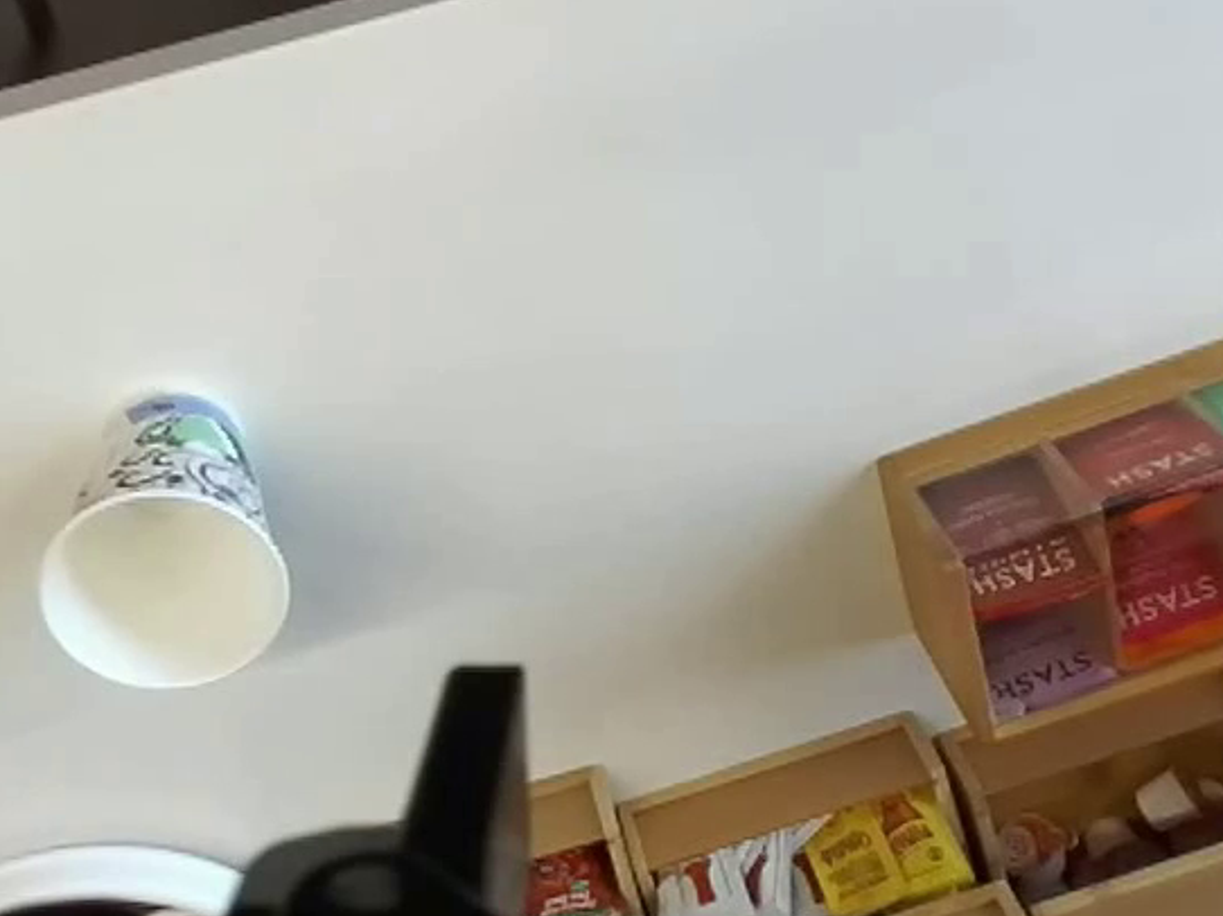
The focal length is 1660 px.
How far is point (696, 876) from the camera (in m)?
0.83
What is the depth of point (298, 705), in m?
0.80
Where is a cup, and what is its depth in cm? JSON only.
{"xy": [165, 578], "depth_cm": 64.8}
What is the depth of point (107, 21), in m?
0.75
